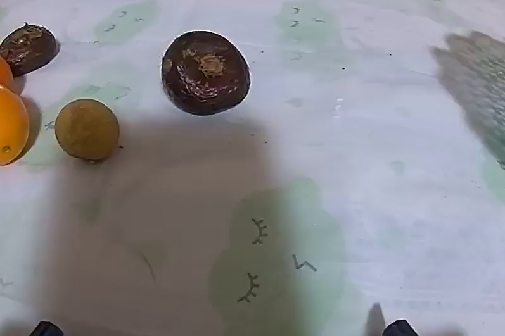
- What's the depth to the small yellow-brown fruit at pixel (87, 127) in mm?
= 146
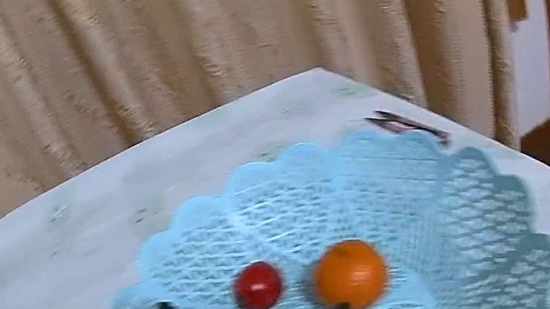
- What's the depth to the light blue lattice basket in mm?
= 181
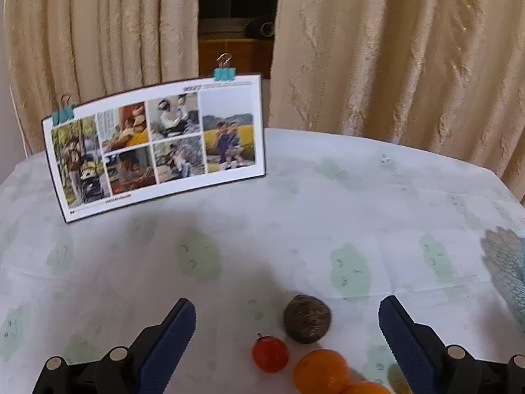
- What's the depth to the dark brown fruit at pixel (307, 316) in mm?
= 193
